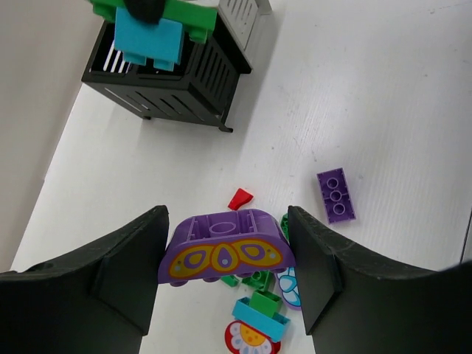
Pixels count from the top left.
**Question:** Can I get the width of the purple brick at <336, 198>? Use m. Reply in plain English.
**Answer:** My estimate is 0.030 m.

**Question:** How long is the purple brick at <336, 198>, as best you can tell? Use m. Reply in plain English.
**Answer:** Somewhere around 0.061 m.

